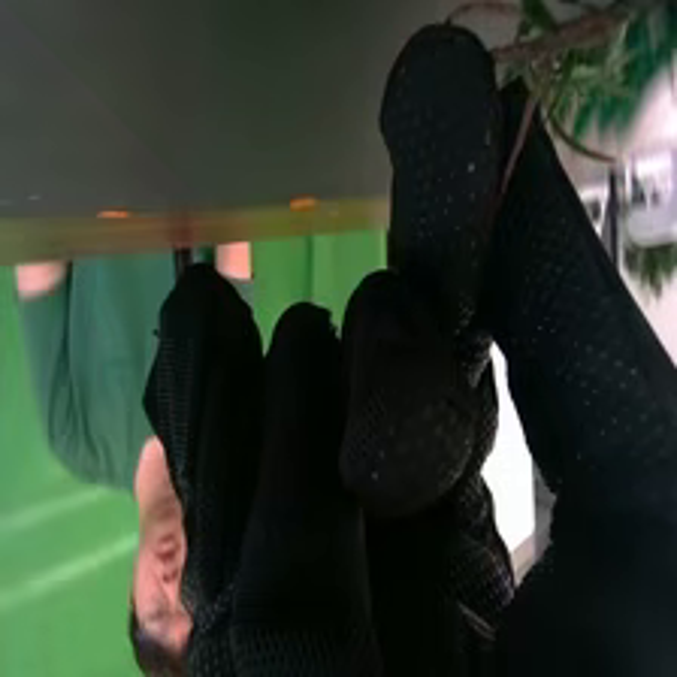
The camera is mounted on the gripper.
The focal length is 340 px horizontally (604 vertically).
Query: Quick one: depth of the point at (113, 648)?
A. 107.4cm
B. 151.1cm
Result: A. 107.4cm
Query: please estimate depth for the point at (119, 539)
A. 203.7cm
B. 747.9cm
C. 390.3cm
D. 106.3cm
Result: D. 106.3cm
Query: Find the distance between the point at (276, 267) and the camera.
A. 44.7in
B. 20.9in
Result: A. 44.7in
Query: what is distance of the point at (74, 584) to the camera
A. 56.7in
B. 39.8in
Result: B. 39.8in
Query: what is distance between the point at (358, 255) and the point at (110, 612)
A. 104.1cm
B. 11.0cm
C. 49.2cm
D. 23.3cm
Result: A. 104.1cm
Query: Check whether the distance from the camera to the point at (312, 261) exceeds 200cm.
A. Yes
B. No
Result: B. No
